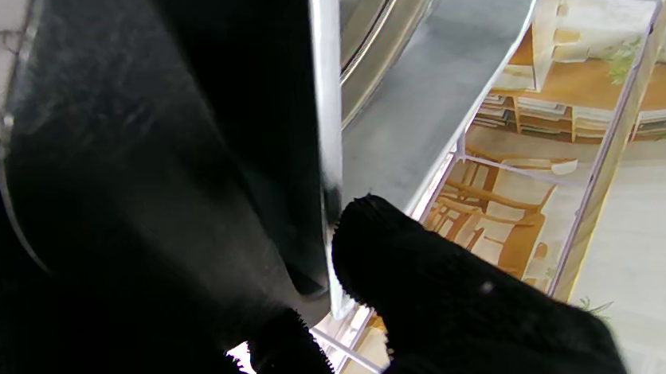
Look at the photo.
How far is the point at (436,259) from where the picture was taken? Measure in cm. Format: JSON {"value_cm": 9.6}
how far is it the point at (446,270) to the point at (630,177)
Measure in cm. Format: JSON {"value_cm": 101.1}
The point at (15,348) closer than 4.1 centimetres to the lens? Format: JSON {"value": false}
